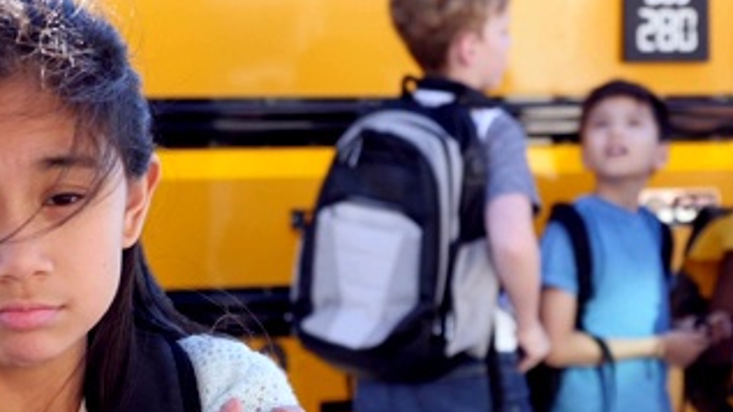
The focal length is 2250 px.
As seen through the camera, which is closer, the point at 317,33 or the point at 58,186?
the point at 58,186

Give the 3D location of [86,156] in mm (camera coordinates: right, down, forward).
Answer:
(-183, -33, 1474)

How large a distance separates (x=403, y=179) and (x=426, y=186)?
44 millimetres

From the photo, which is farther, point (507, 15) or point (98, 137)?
point (507, 15)

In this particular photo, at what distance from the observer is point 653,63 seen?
4.50 meters

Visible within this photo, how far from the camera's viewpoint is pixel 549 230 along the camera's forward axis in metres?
4.11

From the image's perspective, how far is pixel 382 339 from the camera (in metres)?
3.76

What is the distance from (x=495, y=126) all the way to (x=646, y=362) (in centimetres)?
56

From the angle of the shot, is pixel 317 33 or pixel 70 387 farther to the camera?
pixel 317 33

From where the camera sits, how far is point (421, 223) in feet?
12.3

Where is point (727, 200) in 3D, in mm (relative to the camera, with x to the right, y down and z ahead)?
(722, -11, 4574)

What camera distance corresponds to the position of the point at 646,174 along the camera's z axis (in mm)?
4199

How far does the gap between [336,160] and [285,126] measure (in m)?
0.31

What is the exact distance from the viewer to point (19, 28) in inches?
58.5

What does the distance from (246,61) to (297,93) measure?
0.12 m

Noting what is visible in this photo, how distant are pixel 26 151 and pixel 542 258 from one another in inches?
106

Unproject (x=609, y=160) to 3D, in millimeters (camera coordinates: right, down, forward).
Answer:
(441, -82, 4145)

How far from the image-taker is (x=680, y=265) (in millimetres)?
4406

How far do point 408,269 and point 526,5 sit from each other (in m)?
0.83

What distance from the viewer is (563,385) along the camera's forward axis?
405 cm

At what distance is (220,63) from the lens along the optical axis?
409 cm
